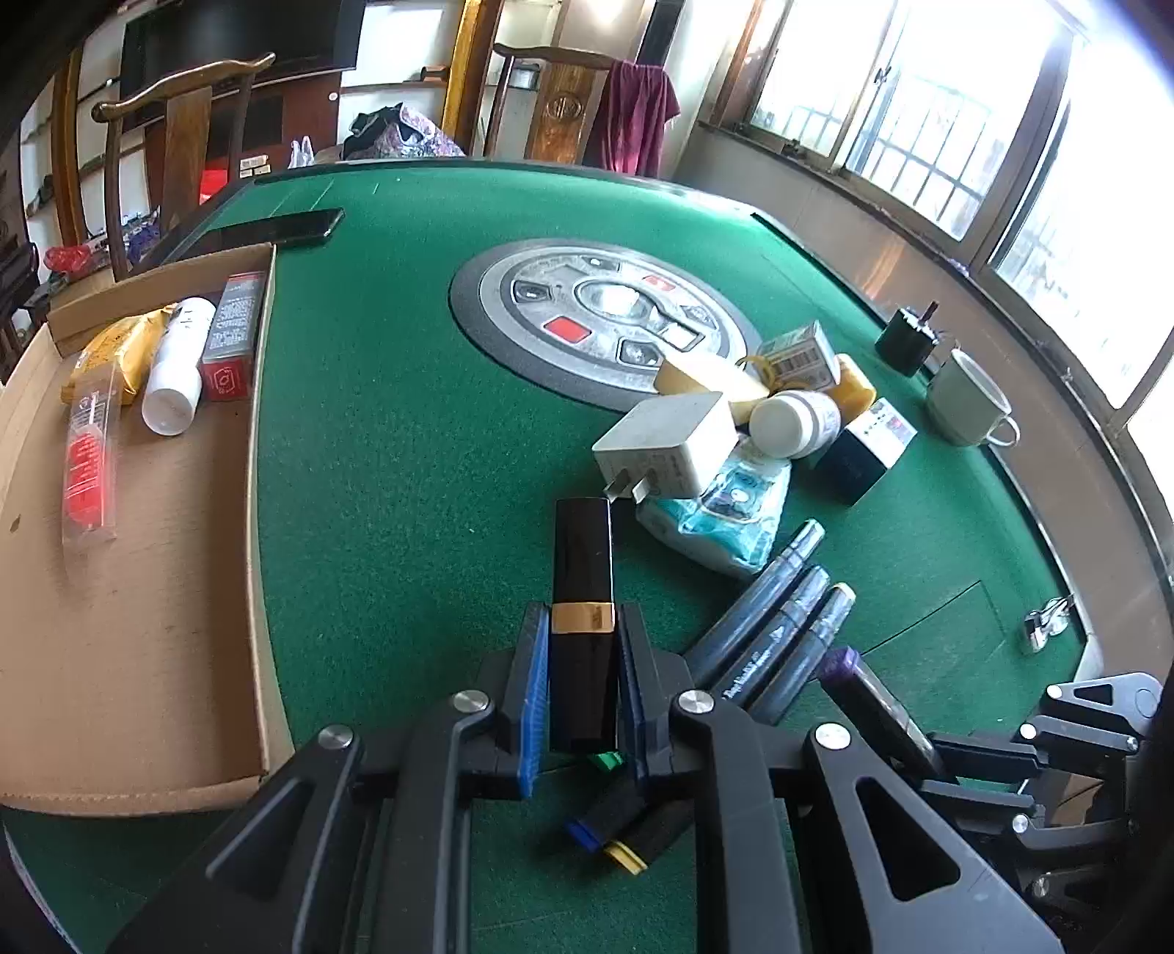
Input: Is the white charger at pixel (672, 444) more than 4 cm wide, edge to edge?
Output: Yes
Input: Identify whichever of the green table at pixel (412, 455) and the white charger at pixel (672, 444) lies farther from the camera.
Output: The green table
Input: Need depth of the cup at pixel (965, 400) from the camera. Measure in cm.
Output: Approximately 29.1 cm
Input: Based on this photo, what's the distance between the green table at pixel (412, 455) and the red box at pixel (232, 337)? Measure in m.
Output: Approximately 0.113 m
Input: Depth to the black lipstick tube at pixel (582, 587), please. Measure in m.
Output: Approximately 0.119 m
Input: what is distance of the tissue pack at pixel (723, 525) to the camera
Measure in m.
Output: Approximately 0.171 m
